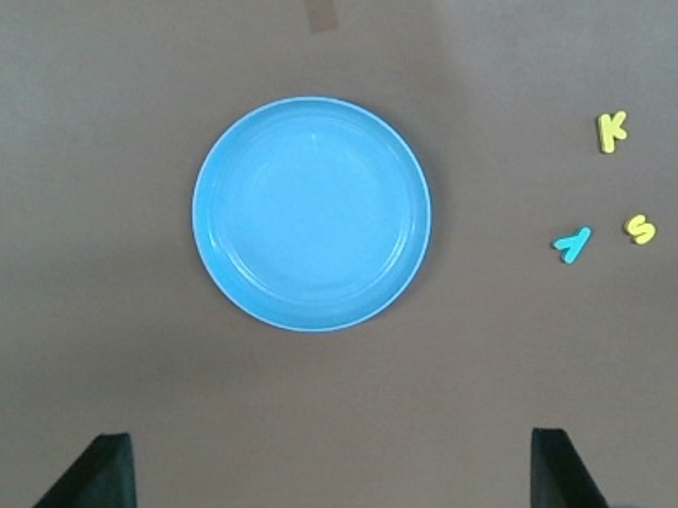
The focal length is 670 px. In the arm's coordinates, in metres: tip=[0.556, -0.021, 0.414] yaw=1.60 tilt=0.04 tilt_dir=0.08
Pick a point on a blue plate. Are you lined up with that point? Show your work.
Blue plate: at (312, 198)
Going straight down, the gripper lands at: (365, 200)
Gap right in the picture: about -0.045 m
Gap up in the picture: about 0.003 m
Picture right, in the arm's axes = (cos(yaw), sin(yaw)) = (cos(1.60), sin(1.60)) = (-0.029, 1.000)
Picture up, in the arm's axes = (-sin(yaw), cos(yaw)) = (-1.000, -0.029)
Move = gap right * picture right + gap up * picture up = -0.045 * (-0.029, 1.000) + 0.003 * (-1.000, -0.029) = (-0.002, -0.045) m
New position = tip + move = (0.556, -0.021) + (-0.002, -0.045) = (0.554, -0.066) m
Distance to move = sqrt((-0.002)^2 + (-0.045)^2) = 0.045 m
Lined up (within 0.02 m)? 0.045 >= 0.02, so no
